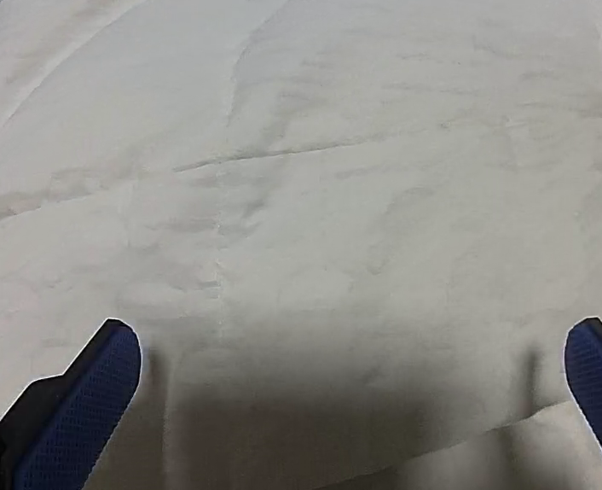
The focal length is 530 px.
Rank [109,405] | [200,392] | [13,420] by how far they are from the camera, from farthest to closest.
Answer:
[200,392] → [109,405] → [13,420]

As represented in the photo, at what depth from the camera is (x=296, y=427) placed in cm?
13.2

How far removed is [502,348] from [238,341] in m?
0.070

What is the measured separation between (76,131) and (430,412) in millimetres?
132

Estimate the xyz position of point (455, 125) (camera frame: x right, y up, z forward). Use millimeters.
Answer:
(45, 34, 146)

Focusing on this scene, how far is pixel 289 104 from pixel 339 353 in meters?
0.071

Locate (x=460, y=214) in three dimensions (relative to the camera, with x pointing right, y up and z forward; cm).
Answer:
(4.4, 0.8, 14.1)

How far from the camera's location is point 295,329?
5.24 inches

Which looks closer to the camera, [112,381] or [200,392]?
[112,381]

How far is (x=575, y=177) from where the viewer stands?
14.5cm

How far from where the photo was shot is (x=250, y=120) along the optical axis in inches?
5.76

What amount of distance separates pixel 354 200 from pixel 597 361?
75 millimetres

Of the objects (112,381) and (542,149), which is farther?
(542,149)

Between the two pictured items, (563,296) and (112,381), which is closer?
(112,381)

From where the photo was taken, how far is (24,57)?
202 millimetres

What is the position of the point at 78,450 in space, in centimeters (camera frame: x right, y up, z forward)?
(-4.1, -3.8, 8.5)

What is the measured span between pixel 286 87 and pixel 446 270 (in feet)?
0.228

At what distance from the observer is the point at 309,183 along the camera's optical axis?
0.141 metres

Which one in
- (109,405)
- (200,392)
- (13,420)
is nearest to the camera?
(13,420)

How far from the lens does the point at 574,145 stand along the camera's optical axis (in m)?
0.147

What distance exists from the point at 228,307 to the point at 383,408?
0.157 ft

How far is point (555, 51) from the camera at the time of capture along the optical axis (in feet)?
0.512

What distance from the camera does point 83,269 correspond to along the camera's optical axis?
0.461 feet
